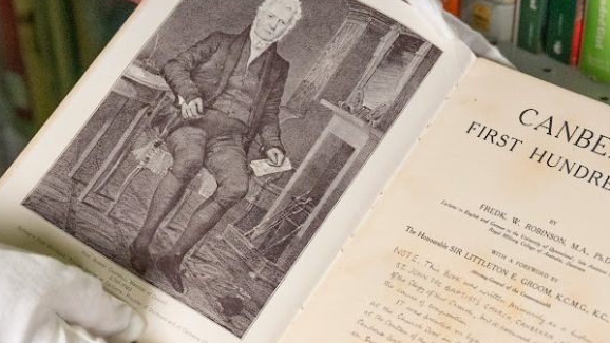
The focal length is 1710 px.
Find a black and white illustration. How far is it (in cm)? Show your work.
Position in the image: (231, 133)
Endpoints: (110, 258), (361, 3)
Apparent size = sqrt((361 - 110)^2 + (258 - 3)^2) = 358 px
Actual size: about 18.0 cm
Distance = focal length * actual size / apparent size = 1710 * 18.0 / 358 = 86.0 cm
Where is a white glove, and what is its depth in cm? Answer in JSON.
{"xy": [6, 315], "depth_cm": 79.7}
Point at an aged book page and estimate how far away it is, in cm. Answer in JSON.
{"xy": [514, 311], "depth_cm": 77.9}
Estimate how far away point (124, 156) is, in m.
0.869
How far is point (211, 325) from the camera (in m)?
0.829
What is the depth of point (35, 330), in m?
0.797
